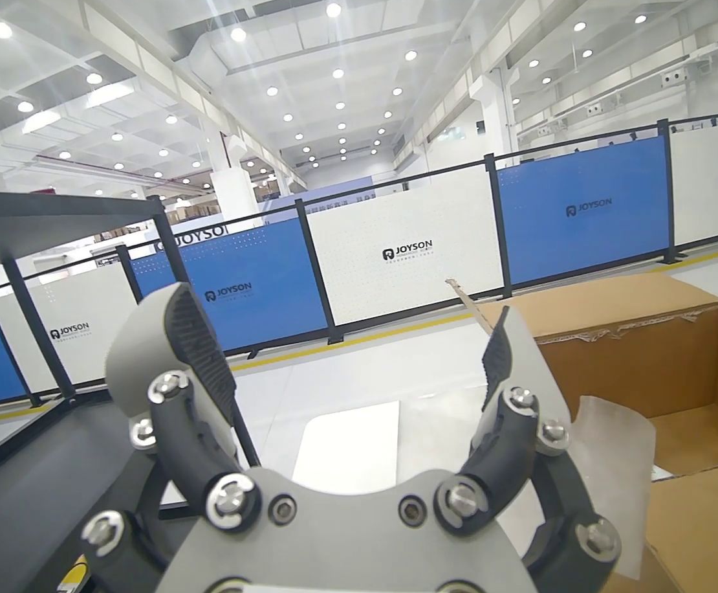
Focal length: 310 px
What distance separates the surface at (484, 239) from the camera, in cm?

246.7

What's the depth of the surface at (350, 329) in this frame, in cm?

260.5

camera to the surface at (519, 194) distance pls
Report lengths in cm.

239.3

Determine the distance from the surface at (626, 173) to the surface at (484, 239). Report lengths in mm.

1262

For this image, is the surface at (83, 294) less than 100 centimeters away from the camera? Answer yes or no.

No.

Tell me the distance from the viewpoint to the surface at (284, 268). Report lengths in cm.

244.4

